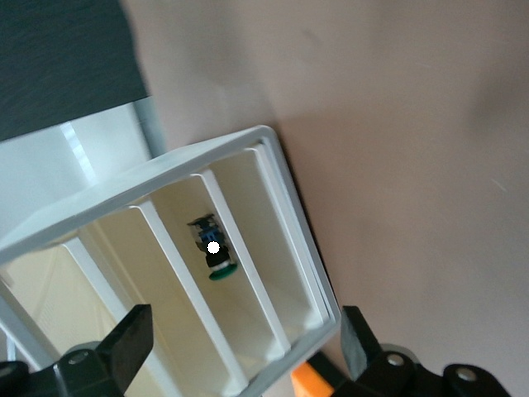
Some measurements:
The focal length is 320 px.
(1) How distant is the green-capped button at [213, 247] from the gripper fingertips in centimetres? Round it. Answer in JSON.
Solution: {"value_cm": 23}
